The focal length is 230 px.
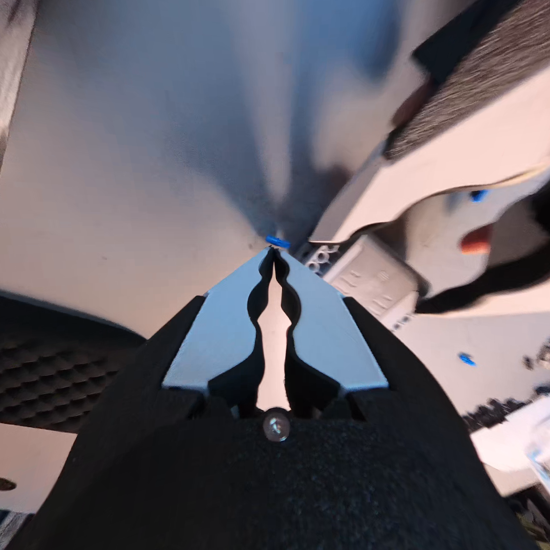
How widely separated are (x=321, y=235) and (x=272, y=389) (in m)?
0.17

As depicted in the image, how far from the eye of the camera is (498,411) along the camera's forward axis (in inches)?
10.65

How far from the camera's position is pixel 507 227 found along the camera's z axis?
0.12 metres

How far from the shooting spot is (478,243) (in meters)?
0.13

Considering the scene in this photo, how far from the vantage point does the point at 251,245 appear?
0.517 ft

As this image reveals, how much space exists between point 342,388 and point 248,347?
3.0 cm

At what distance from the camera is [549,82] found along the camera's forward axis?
51 mm

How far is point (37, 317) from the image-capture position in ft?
0.54

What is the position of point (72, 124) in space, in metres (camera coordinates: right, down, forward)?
(-0.102, -0.076, 0.121)

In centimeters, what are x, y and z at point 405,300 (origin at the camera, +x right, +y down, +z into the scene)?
(8.2, 1.6, 14.6)

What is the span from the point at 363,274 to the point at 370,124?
0.08m

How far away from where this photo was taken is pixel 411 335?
0.679 feet

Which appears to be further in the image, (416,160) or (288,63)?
(288,63)

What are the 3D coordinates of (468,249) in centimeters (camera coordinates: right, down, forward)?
(11.8, -1.5, 14.1)

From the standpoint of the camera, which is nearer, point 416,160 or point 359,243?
point 416,160

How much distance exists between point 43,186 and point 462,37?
194mm

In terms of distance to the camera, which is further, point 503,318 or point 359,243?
point 503,318

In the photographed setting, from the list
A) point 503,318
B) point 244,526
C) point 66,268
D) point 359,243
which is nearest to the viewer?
point 244,526

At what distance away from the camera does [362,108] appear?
125 millimetres

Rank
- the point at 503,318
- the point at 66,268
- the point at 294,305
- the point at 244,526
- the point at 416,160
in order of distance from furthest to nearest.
the point at 503,318
the point at 66,268
the point at 294,305
the point at 416,160
the point at 244,526

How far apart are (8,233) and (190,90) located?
140mm

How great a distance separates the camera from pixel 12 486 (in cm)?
28.9
